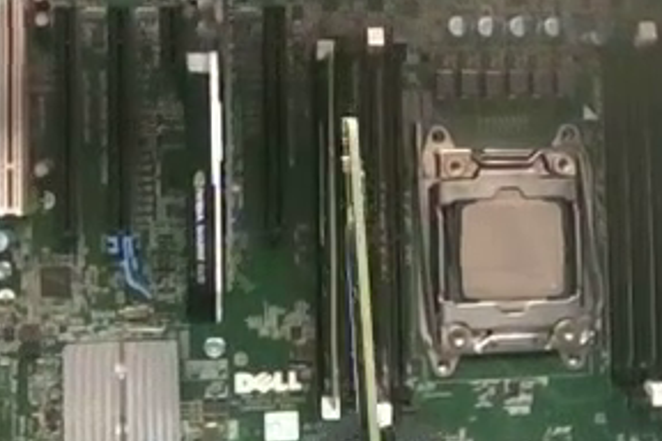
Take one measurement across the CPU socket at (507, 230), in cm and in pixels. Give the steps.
True size ≈ 8.3 cm
Endpoints: (507, 150), (507, 352)
Size in the image = 352 - 150 = 202 px
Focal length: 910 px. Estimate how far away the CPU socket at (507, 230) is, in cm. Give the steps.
Depth = focal length * true size / size in the image = 910 * 8.3 / 202 = 37.4 cm
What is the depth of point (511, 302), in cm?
37.4
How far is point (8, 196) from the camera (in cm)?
34.4
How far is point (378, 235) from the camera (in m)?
0.374
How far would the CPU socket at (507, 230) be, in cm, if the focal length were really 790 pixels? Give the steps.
Depth = focal length * true size / size in the image = 790 * 8.3 / 202 = 32.5 cm
